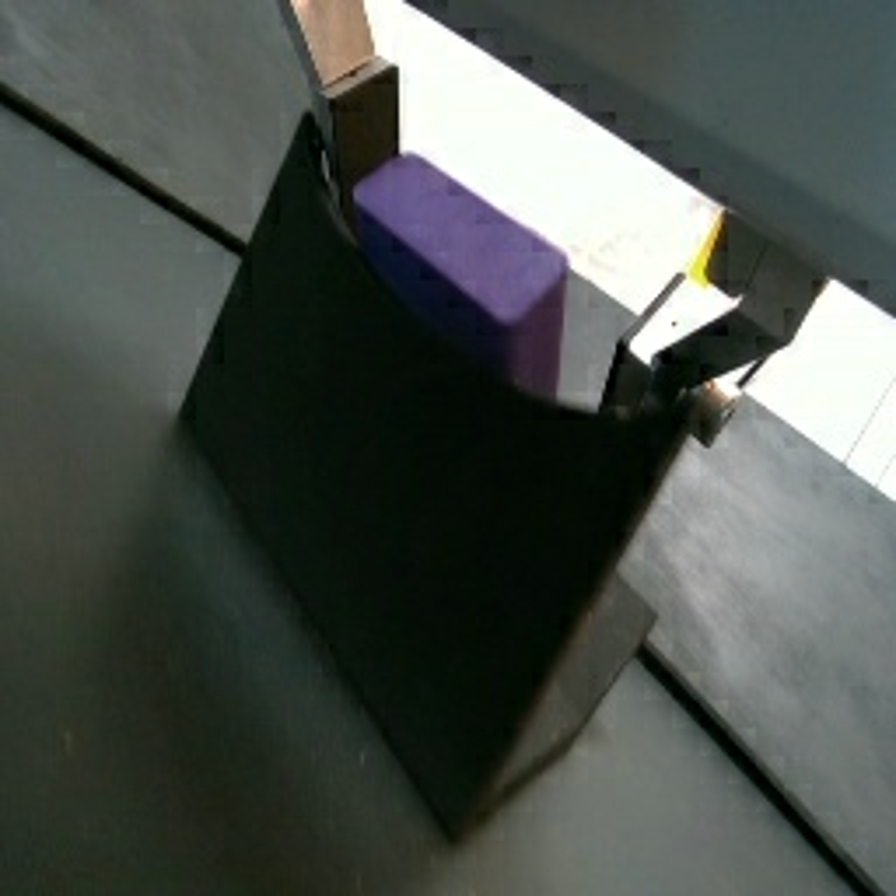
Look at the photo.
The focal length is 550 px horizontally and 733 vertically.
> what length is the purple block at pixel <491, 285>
5.5 cm end to end.
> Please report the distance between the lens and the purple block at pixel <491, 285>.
About 11.5 cm.
